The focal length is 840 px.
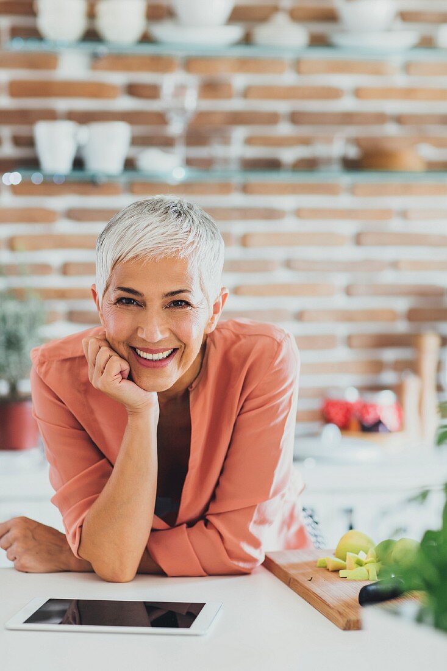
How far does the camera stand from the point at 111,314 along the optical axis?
4.96 ft

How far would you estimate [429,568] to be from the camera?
2.44ft

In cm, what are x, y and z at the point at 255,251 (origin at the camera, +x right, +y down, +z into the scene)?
(12, -31, 306)

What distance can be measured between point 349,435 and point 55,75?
1.62 m

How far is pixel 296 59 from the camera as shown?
302cm

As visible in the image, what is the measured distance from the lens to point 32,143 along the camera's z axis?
2.93m

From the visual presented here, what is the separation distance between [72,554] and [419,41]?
234 centimetres

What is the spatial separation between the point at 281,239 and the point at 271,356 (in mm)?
1484

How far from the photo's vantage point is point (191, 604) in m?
1.26

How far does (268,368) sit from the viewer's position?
5.30 feet

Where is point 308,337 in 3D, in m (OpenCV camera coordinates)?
(0.31, 0.01, 3.09)

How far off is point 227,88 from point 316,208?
21.2 inches

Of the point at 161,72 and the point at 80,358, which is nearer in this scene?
the point at 80,358

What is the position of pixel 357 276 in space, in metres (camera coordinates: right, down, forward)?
(0.50, -0.22, 3.12)

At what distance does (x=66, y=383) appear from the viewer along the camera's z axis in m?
1.60

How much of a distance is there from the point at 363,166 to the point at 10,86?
1275 millimetres

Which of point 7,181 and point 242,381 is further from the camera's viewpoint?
point 7,181

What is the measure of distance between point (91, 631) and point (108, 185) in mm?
2058

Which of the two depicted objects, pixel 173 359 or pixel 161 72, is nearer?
pixel 173 359

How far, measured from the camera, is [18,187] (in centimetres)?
293

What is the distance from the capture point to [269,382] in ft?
5.27
